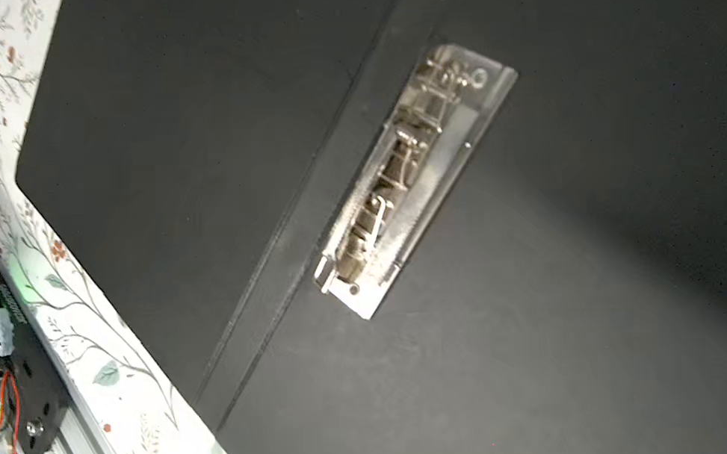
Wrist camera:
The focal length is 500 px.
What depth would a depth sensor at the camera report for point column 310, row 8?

Its depth is about 0.223 m.

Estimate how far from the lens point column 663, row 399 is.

Its depth is about 0.175 m.

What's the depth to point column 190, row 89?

Maybe 0.254 m.

